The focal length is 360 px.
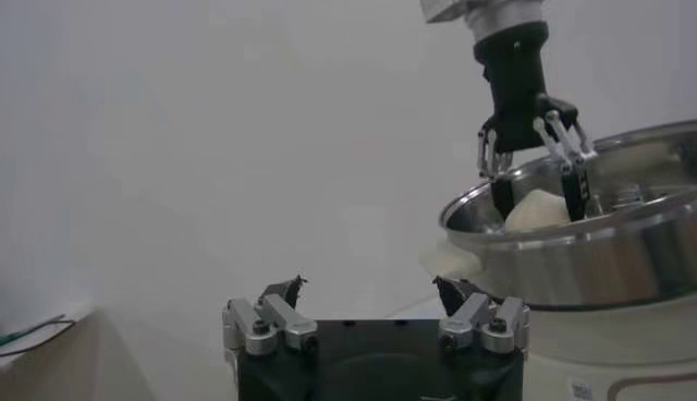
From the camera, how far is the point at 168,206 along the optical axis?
2.204ft

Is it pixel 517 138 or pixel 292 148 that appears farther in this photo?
pixel 292 148

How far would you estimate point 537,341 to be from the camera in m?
0.332

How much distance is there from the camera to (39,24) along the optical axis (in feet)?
1.998

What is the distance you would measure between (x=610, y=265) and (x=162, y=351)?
30.30 inches

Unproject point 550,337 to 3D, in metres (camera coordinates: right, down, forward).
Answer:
(0.180, 0.121, 0.319)

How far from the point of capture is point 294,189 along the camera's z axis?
0.686 metres

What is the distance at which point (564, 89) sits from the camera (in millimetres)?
693

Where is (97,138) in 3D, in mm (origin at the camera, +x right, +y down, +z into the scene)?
(-459, -114, 644)

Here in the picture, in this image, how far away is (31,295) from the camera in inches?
26.59

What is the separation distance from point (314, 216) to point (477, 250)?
40.6 centimetres

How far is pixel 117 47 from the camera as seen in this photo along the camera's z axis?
62.5 cm

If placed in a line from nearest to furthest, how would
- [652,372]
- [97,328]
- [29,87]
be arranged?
[652,372], [29,87], [97,328]

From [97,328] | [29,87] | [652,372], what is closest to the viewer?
[652,372]

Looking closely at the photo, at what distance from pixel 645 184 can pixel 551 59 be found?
360mm

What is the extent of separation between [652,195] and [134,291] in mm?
843

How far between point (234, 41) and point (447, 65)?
39.3cm

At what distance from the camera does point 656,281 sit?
0.262m

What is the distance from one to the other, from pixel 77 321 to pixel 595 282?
0.834 metres

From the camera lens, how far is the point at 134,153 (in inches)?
25.72

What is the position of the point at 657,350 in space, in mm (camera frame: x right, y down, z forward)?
(239, 116, 277)

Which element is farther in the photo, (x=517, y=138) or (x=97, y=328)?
(x=97, y=328)

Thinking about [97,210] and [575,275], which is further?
[97,210]
